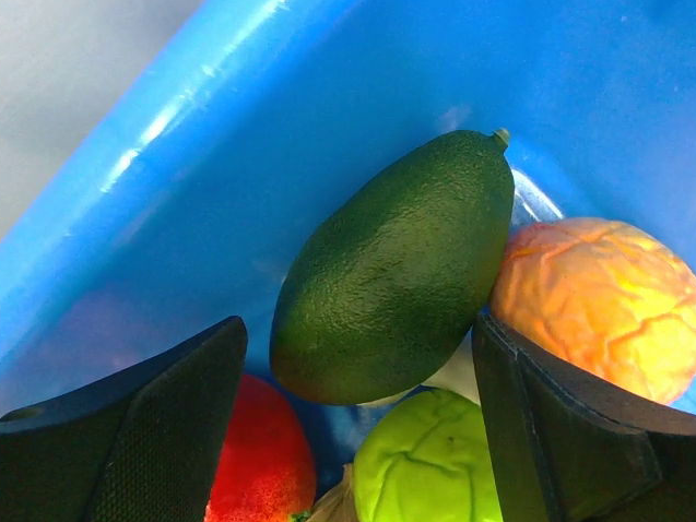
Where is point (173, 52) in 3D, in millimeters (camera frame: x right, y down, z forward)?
(-29, -34, 80)

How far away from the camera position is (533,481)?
90mm

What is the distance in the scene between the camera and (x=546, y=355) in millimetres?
104

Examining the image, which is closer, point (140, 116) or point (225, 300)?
point (140, 116)

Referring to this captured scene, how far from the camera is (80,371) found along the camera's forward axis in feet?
0.413

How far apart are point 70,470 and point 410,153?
0.320ft

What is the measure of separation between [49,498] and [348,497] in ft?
0.472

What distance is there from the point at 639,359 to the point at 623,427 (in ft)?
0.220

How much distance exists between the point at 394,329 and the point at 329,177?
4.3 cm

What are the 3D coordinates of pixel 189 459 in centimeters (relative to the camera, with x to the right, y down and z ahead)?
(-3.5, 4.4, 10.6)

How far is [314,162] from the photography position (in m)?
0.105

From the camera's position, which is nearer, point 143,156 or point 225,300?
point 143,156

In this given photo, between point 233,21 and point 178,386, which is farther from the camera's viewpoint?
point 178,386

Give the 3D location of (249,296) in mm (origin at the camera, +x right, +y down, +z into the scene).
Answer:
(-30, 11, 149)

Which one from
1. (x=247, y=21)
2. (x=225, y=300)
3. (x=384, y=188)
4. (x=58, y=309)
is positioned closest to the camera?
(x=247, y=21)

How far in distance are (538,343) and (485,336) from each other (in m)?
0.014

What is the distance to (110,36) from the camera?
0.170m

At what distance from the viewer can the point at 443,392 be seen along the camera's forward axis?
15.4 centimetres

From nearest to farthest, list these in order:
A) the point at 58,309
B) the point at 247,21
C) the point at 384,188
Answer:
the point at 247,21
the point at 58,309
the point at 384,188

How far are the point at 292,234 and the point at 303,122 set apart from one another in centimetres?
4.3

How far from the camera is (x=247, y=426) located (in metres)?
0.164

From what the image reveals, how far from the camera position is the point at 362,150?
11.1 cm

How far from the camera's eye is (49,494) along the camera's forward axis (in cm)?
6.3
